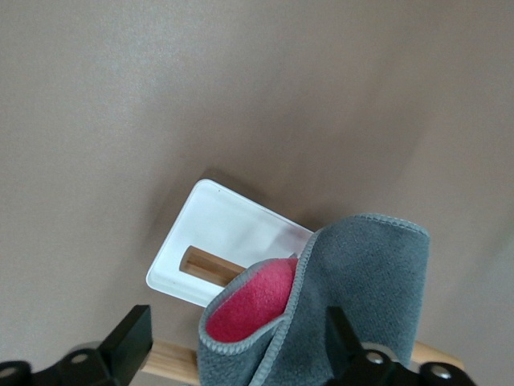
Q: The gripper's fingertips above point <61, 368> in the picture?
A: Yes
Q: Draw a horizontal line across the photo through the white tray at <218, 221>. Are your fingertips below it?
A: Yes
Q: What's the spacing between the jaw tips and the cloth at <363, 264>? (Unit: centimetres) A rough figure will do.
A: 7 cm
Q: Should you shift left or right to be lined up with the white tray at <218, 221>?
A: Left
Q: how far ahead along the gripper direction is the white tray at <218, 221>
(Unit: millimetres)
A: 103 mm
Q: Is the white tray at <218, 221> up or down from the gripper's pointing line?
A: Up
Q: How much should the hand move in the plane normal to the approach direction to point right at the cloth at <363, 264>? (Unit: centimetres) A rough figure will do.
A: 7 cm to the right and 2 cm up
